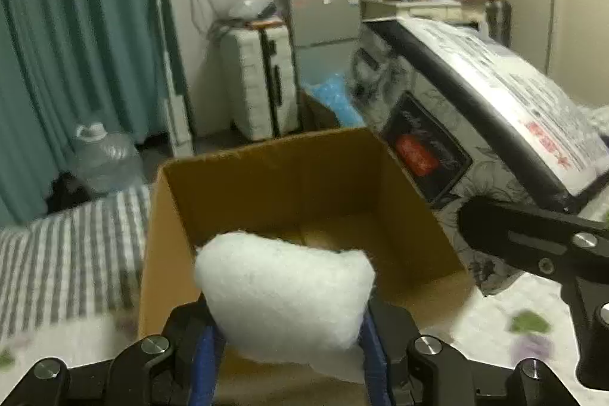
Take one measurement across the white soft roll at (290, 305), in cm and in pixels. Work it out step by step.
True size ≈ 4.3 cm
Edge pixels: (202, 291), (362, 317)
Apparent size = sqrt((362 - 202)^2 + (317 - 291)^2) = 162 px
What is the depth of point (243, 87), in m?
1.701
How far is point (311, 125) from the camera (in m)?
1.830
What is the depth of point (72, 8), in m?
1.563
